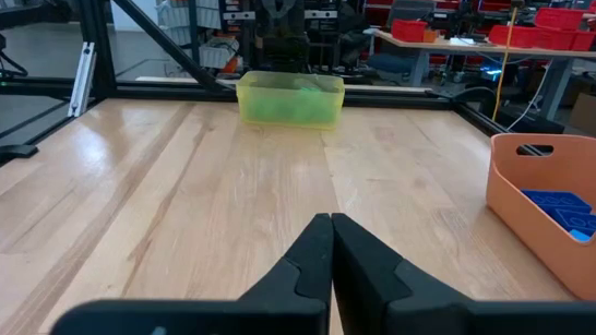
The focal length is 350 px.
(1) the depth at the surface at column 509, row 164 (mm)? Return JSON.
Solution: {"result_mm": 414}
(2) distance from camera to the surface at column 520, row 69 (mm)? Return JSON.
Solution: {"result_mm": 3253}
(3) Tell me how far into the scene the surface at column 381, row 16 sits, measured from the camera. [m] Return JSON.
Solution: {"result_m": 3.638}
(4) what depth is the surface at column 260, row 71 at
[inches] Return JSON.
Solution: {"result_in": 26.1}
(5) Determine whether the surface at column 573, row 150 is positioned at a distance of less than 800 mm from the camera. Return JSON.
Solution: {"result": true}
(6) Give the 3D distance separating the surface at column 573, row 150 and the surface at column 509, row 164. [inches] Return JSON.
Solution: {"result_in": 3.0}
